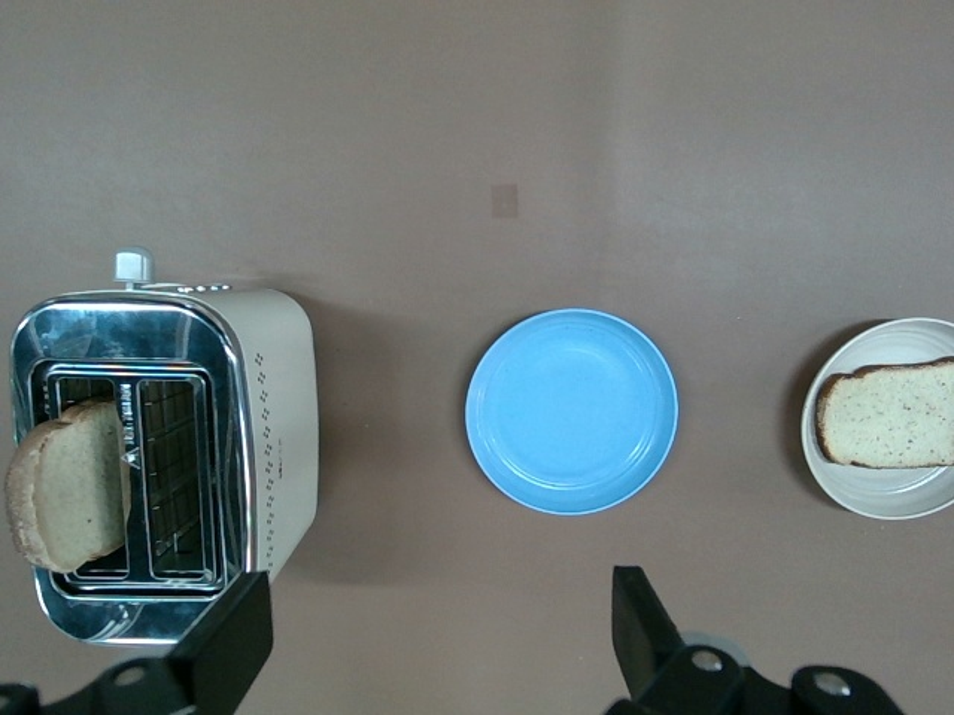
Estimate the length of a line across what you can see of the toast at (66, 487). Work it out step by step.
True span ≈ 9.7 cm
Opposite edges: (55, 418), (80, 565)
Apparent span = √((80 − 55)² + (565 − 418)²) = 149 px
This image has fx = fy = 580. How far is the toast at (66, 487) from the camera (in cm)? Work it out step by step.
Distance = focal length × true span ÷ apparent span = 580 × 9.7 ÷ 149 = 37.8 cm
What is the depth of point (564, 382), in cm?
55.2
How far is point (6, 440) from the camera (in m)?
0.562
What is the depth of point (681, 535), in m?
0.584
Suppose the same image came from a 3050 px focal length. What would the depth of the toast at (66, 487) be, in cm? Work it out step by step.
Distance = focal length × true span ÷ apparent span = 3050 × 9.7 ÷ 149 = 198.6 cm
